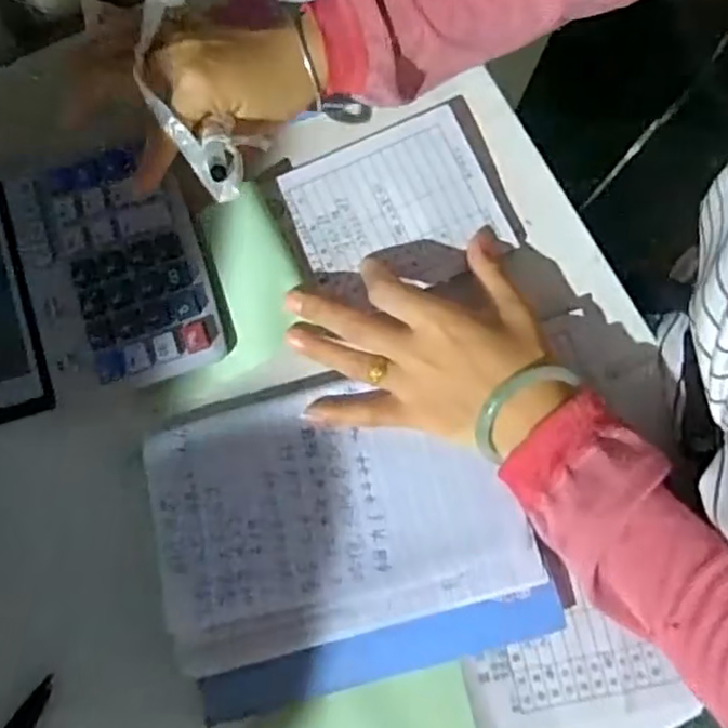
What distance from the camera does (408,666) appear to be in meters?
0.411

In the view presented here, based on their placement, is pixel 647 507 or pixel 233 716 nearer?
pixel 647 507

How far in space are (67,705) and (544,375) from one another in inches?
12.87

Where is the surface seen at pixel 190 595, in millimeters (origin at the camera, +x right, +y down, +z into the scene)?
(-96, 125, 397)

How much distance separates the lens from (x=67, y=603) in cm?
42.1

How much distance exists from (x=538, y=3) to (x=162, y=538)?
37.2 cm

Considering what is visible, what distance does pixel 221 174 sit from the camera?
1.156 feet

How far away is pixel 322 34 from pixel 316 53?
0.040 feet

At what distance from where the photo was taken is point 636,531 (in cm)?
36.6

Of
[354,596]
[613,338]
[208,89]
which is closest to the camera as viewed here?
[208,89]

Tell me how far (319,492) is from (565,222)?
236 millimetres

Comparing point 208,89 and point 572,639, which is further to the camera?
point 572,639

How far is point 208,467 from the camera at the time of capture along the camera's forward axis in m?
0.420

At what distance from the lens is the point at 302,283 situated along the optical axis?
1.420ft

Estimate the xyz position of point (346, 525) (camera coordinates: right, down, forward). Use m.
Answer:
(-0.011, 0.091, 0.416)

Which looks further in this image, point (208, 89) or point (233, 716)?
point (233, 716)

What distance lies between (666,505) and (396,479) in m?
0.141

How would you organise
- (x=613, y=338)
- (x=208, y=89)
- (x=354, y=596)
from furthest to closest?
(x=613, y=338)
(x=354, y=596)
(x=208, y=89)

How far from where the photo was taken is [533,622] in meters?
0.419

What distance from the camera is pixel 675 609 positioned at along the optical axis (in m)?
0.355

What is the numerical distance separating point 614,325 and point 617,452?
0.340 ft

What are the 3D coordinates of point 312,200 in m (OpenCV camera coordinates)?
(-0.034, -0.106, 0.444)

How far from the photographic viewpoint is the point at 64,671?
415mm
